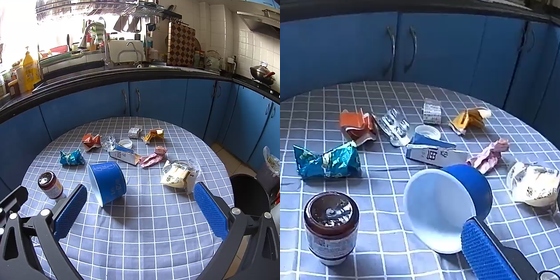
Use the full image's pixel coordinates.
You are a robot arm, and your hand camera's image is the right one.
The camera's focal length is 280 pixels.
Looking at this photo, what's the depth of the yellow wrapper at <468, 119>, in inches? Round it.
About 18 inches.
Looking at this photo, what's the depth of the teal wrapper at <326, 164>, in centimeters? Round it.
Roughly 30 centimeters from the viewpoint.
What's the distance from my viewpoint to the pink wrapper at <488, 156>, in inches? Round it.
I'd say 16 inches.
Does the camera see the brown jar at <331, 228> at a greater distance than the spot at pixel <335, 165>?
No
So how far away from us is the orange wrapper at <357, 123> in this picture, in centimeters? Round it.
37 centimeters or so.
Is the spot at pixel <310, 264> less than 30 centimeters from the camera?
Yes
